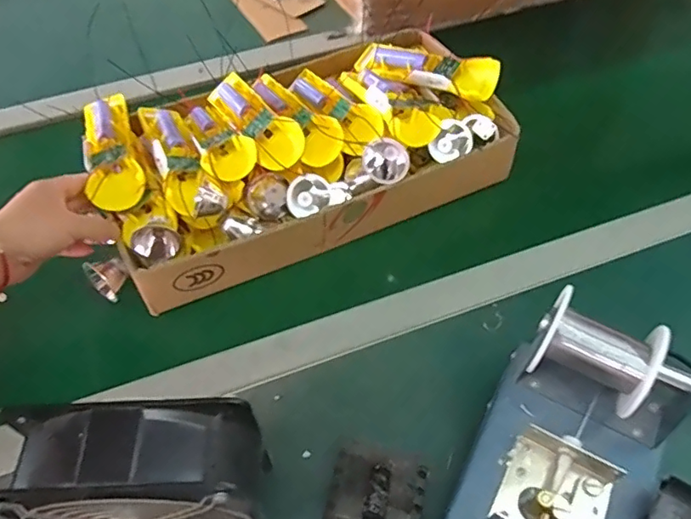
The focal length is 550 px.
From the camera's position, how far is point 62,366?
509 mm

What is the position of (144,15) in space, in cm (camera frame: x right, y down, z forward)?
(-33.5, -40.4, 91.9)

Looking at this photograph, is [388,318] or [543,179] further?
[543,179]

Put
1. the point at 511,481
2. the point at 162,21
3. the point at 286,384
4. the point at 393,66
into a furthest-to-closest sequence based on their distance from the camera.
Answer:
1. the point at 162,21
2. the point at 393,66
3. the point at 286,384
4. the point at 511,481

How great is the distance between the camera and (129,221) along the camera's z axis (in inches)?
19.33

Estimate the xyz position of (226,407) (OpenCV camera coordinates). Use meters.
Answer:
(-0.069, 0.086, 0.317)

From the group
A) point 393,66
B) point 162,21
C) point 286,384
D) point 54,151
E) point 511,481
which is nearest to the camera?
point 511,481

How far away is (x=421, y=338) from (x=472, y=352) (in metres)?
0.046

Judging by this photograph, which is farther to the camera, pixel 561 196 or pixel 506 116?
pixel 561 196

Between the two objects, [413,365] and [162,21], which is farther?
[162,21]

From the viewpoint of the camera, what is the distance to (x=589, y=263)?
1.756 feet

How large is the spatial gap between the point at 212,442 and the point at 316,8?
673 mm

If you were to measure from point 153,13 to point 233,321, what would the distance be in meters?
0.618

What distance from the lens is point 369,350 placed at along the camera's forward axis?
49.4 cm

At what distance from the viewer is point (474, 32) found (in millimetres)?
800

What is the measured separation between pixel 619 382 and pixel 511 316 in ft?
0.496

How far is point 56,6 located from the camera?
0.871 metres

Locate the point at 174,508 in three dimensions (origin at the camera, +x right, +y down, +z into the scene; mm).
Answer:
(-94, 137, 300)

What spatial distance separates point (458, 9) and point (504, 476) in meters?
0.635

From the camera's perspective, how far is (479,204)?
637 millimetres

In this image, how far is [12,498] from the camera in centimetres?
28.0

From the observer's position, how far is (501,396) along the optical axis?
1.298 ft

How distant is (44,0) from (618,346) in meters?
0.940
